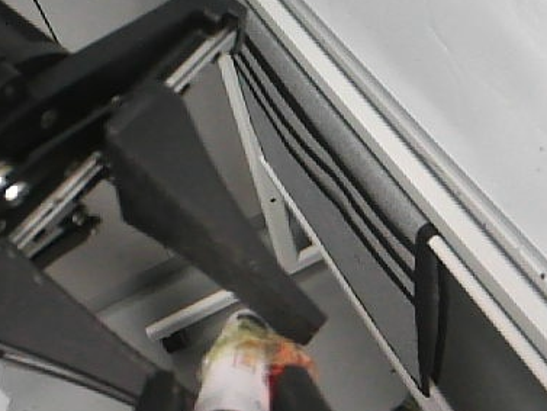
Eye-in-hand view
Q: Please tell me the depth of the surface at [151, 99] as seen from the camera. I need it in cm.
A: 17.3 cm
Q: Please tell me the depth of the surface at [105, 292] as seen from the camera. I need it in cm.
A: 140.4 cm
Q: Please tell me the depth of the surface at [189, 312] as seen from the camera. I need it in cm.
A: 134.4 cm
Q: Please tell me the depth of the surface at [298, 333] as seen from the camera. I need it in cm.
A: 17.6 cm
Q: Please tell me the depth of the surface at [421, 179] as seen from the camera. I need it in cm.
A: 47.4 cm
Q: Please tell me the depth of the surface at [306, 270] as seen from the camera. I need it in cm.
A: 141.0 cm
